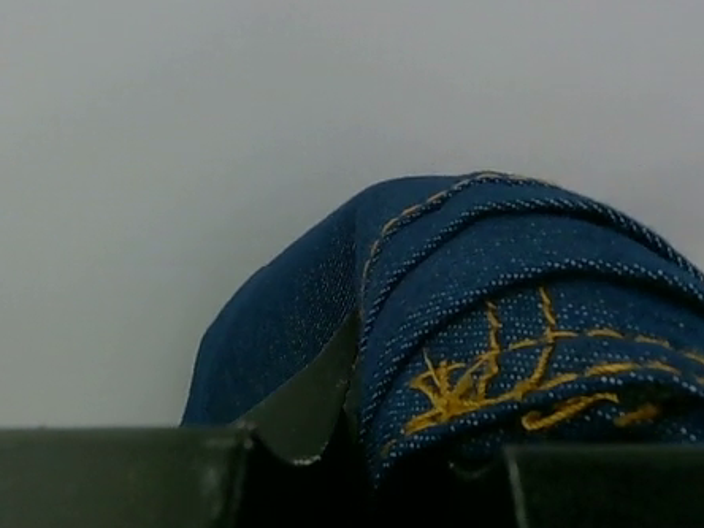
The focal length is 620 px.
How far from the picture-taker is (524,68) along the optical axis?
29.1 cm

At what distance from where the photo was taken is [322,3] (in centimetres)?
24.5

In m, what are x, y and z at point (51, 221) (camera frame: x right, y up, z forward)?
(-0.115, 0.017, 0.241)

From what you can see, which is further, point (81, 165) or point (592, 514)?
point (81, 165)

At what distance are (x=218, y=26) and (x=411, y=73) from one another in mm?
85

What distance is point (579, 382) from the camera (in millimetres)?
69

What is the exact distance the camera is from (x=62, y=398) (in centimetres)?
27.2

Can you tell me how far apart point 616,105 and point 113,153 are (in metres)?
0.249

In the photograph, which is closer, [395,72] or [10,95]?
[10,95]

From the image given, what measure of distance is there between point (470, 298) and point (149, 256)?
20.7 centimetres

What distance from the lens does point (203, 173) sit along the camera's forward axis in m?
0.256

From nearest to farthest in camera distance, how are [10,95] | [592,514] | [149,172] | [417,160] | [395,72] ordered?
[592,514] < [10,95] < [149,172] < [395,72] < [417,160]

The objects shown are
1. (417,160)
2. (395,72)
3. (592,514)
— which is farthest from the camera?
(417,160)

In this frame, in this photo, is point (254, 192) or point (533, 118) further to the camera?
point (533, 118)

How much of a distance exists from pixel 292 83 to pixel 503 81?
0.104 m

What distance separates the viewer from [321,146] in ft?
0.882

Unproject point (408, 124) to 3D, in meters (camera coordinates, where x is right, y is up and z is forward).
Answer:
(0.026, 0.064, 0.280)

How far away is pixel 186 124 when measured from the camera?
24.5 cm

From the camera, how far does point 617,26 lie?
0.300m

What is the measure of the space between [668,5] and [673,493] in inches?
13.55

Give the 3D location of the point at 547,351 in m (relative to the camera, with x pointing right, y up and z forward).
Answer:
(0.023, -0.010, 0.073)

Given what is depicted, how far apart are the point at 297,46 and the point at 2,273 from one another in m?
0.144

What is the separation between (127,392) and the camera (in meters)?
0.282
